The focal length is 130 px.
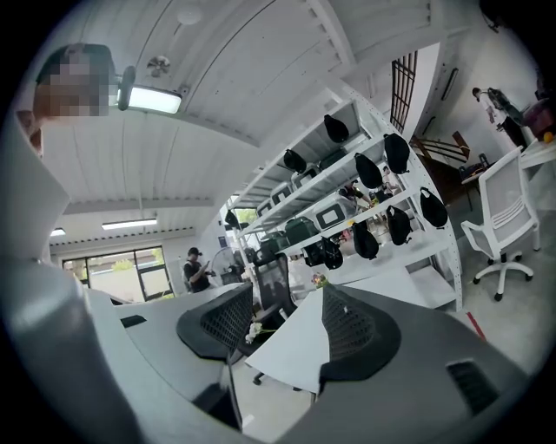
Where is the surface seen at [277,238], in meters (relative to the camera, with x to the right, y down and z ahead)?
(-0.052, 0.188, 1.459)

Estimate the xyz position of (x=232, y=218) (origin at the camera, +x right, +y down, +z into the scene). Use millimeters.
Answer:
(-668, -54, 1700)

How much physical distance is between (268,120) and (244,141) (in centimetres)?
53.0

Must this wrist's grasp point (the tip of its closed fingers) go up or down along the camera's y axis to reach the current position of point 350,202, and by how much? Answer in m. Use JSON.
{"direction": "up", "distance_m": 0.219}

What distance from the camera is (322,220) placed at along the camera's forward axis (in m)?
1.097

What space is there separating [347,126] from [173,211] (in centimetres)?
394.9

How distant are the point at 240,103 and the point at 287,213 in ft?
5.327

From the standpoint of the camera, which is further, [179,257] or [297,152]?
[179,257]

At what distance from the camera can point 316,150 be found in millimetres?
1330

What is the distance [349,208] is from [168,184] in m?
2.968

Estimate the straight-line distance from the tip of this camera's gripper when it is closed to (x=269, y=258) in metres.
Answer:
1.167

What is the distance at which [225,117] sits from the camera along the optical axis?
1449 millimetres

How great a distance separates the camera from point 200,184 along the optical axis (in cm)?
247.3

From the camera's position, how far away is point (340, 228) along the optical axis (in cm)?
93.0

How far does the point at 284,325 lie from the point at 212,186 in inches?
117.82

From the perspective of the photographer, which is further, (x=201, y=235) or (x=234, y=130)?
(x=201, y=235)

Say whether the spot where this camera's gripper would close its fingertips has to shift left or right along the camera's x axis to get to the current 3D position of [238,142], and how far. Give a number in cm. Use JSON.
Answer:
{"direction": "left", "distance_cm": 65.9}

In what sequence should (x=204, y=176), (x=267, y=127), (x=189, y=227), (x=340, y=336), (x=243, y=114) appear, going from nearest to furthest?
(x=340, y=336) < (x=243, y=114) < (x=267, y=127) < (x=204, y=176) < (x=189, y=227)

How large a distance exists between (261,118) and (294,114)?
0.520 m

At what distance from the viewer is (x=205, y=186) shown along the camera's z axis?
8.556 ft

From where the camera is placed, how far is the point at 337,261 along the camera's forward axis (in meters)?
0.932

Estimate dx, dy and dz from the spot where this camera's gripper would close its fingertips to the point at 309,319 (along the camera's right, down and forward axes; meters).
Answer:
(0.143, 0.431, 0.451)

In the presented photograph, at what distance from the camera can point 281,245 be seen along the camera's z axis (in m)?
1.461

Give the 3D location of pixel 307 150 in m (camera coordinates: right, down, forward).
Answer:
(0.272, -0.759, 1.276)

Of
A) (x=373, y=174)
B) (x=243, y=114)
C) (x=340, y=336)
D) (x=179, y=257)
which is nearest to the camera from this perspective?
(x=340, y=336)

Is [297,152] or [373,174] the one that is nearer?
[373,174]

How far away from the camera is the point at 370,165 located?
0.715 m
